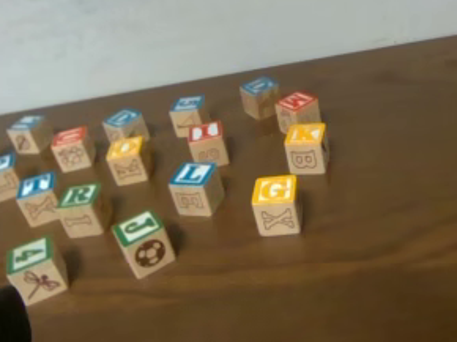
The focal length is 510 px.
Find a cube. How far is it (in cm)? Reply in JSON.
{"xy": [142, 237], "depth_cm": 34.1}
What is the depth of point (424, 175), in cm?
38.7
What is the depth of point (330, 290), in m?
0.310
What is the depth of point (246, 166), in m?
0.443
